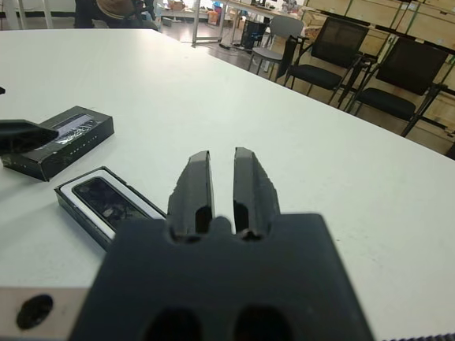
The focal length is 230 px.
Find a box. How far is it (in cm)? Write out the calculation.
Location: (83, 128)
Edges: (18, 171), (99, 112)
Span in pixels = sqrt((99 - 18)^2 + (171 - 112)^2) = 100 px
Actual span ≈ 11.2 cm
Distance = focal length * actual span / span in pixels = 230 * 11.2 / 100 = 25.8 cm
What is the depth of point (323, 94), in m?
2.457
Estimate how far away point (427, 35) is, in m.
2.009
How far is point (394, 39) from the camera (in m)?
2.121
